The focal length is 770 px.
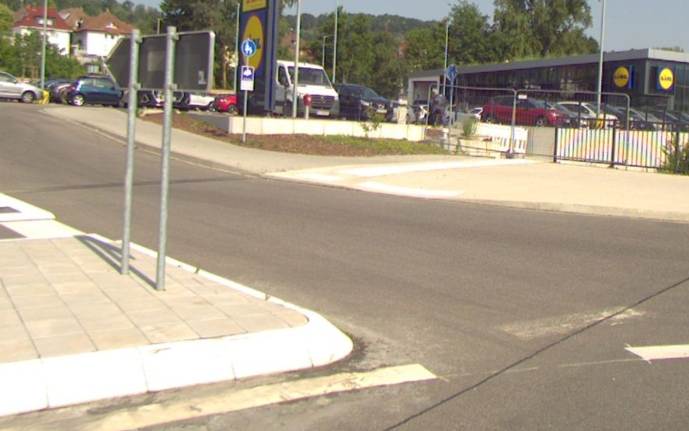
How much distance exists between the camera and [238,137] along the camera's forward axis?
21.5 m

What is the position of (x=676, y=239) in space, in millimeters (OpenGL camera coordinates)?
(4302, -298, -9944)

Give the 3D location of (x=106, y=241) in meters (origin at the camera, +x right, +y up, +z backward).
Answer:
(-2.50, -0.24, -8.28)

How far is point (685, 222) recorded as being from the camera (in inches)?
451

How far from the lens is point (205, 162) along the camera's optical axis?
16533 millimetres

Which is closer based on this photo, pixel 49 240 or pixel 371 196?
pixel 49 240

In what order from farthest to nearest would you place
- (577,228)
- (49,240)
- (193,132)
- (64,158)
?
(193,132), (64,158), (577,228), (49,240)

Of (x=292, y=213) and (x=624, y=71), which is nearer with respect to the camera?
(x=292, y=213)

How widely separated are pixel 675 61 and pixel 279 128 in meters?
52.4

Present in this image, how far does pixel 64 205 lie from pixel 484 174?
8.98m

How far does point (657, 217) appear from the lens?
39.5 ft

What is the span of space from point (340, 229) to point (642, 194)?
23.2 ft

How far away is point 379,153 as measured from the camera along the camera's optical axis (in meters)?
21.4

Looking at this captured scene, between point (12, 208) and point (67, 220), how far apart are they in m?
0.80

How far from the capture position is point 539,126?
97.4 ft

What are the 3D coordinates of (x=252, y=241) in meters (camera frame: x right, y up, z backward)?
(-0.99, -0.27, -8.56)

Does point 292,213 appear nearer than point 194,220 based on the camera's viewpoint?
No

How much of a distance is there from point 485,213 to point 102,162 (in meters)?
8.00

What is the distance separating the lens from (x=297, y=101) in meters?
28.6

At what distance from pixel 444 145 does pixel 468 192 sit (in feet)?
37.3

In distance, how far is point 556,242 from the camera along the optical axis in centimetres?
938

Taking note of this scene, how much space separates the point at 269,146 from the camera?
791 inches

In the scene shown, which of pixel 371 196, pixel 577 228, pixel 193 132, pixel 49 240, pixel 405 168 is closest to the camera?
pixel 49 240
